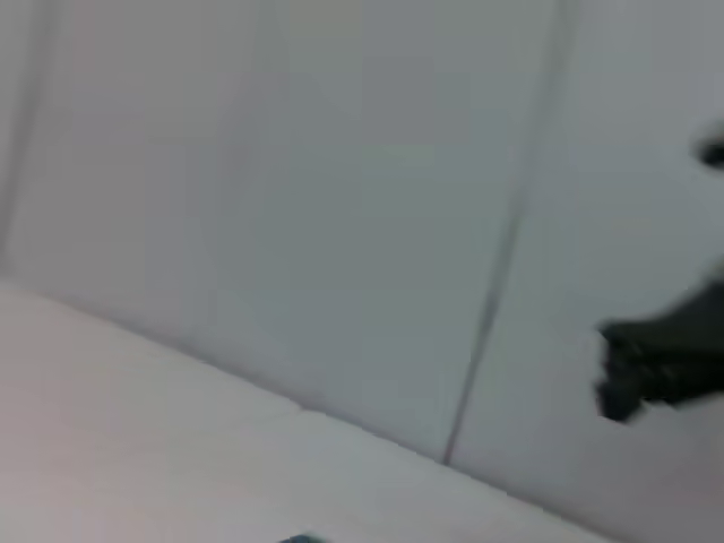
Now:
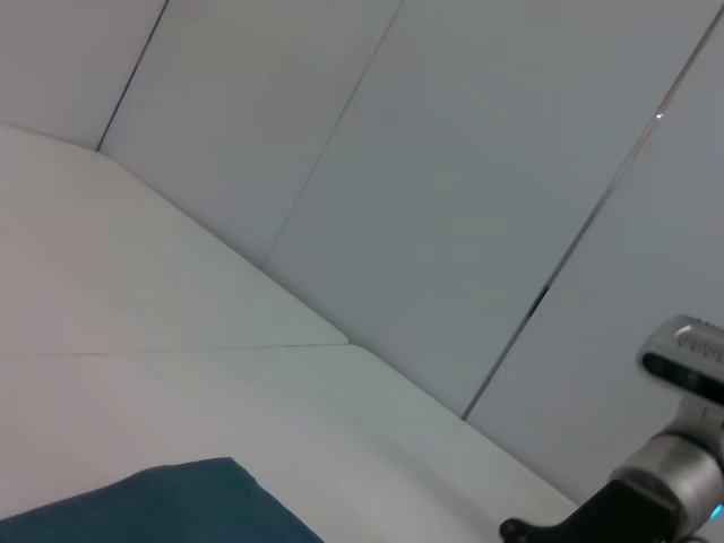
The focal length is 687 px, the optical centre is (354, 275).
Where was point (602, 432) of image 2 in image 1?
[595, 437]
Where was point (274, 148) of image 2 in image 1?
[174, 222]
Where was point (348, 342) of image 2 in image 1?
[300, 408]
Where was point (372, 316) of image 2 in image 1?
[319, 373]
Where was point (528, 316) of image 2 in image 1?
[483, 329]
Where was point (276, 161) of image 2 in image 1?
[179, 234]
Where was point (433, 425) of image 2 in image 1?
[410, 477]
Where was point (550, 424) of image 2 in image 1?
[538, 443]
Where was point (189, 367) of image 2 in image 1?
[90, 479]
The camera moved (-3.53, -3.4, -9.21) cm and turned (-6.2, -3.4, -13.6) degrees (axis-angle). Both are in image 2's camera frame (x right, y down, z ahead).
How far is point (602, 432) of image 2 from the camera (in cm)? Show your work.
Match in image 1: (595, 437)
Lens distortion: small
Without the rotation = (595, 437) rotated by (6.2, 3.4, 13.6) degrees = (599, 420)
Shift in y = 420 - 432 = -12 px
Pixels from centre = 420 - 275 = 145 px
Depth = (focal length * move down - pixels from centre * move ahead) / shift = (687 * (-3.4) - 145 * (-9.21)) / (-12) = (-2335.8 - (-1335.45)) / (-12) = -1000.35 / (-12) = 83.4 cm
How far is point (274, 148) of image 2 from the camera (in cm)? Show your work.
Match in image 1: (174, 222)
Lens distortion: small
Without the rotation = (174, 222) rotated by (6.2, 3.4, 13.6) degrees = (240, 112)
Shift in y = 112 - 148 = -36 px
Pixels from centre = 112 - 275 = -163 px
Depth = (focal length * move down - pixels from centre * move ahead) / shift = (687 * (-3.4) - (-163) * (-9.21)) / (-36) = (-2335.8 - 1501.23) / (-36) = -3837.03 / (-36) = 106.6 cm
